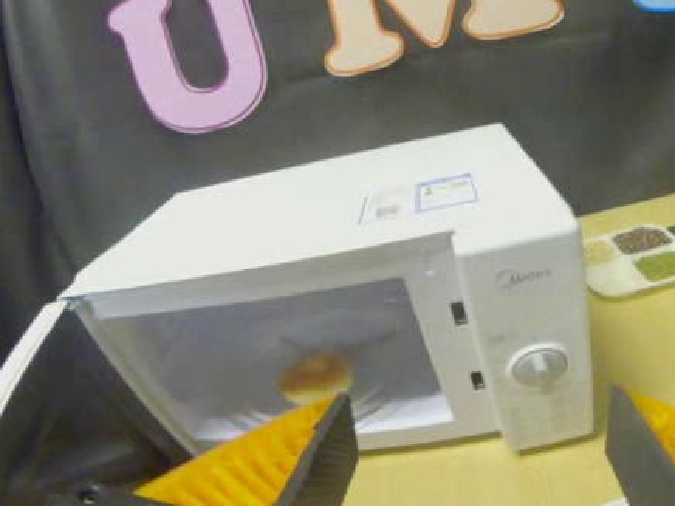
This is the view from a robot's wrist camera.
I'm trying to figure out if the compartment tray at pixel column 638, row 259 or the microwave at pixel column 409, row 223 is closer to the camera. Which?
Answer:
the microwave
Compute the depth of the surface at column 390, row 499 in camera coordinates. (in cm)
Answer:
40 centimetres
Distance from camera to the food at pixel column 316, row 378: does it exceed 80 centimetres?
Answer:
no
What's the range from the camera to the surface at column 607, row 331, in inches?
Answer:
19 inches
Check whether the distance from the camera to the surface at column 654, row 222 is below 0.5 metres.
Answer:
no
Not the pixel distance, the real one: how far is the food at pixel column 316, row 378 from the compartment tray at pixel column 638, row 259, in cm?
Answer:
45 centimetres
